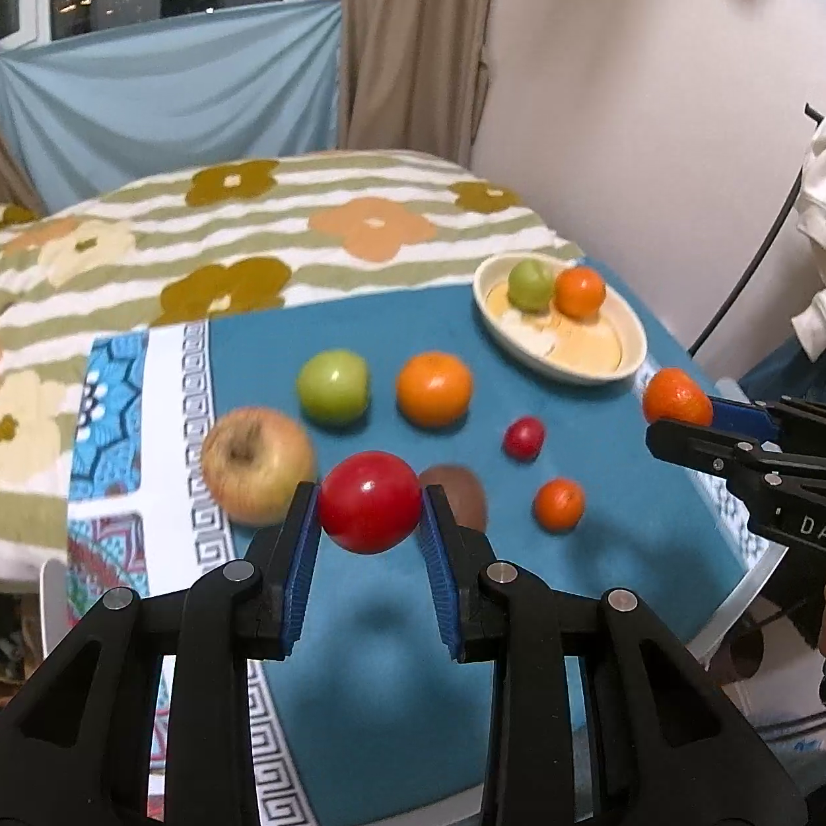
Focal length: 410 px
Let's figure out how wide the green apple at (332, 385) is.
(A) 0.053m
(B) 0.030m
A
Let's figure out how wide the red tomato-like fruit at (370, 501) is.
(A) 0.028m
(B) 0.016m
A
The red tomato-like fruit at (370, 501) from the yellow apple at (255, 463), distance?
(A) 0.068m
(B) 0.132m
B
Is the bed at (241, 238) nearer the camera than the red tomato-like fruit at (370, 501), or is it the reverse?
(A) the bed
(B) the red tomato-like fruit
B
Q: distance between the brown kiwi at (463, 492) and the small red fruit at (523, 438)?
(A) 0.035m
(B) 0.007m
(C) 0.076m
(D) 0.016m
C
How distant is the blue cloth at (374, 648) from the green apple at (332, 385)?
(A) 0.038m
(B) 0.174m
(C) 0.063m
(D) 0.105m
B
